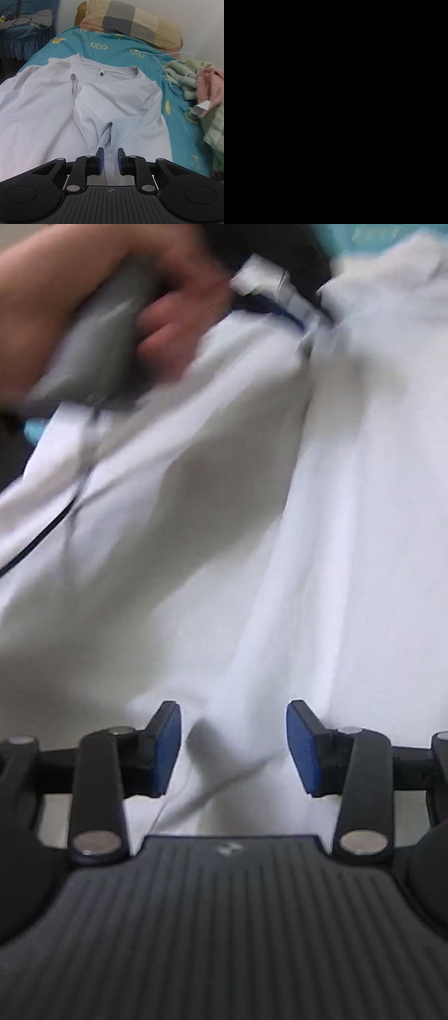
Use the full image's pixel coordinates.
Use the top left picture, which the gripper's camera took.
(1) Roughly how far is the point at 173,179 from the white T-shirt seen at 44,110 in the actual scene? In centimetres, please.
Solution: Straight line: 22.0 cm.
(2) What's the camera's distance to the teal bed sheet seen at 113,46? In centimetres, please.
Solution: The camera is 52.9 cm from the teal bed sheet seen at 113,46.
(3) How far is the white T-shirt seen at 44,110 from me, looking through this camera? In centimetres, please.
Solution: 21.0 cm, roughly.
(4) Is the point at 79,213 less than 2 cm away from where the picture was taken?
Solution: No
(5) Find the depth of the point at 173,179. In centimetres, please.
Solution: Around 6.2 cm.
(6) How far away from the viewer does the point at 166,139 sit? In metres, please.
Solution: Estimated at 0.245 m.
